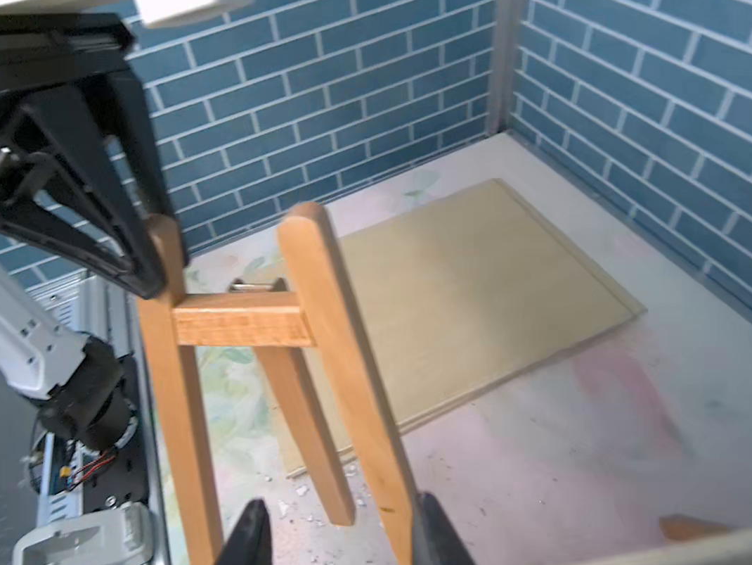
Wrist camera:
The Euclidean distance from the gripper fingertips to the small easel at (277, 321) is 104 millimetres.
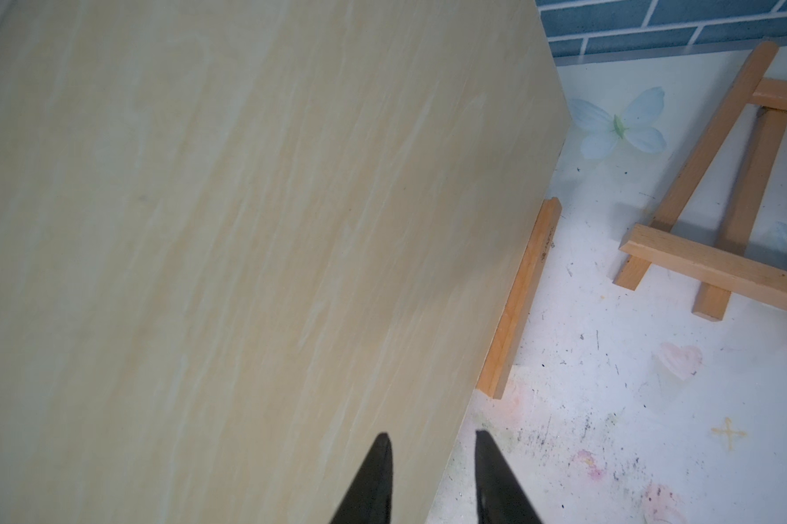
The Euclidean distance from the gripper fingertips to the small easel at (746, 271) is 330 millimetres.
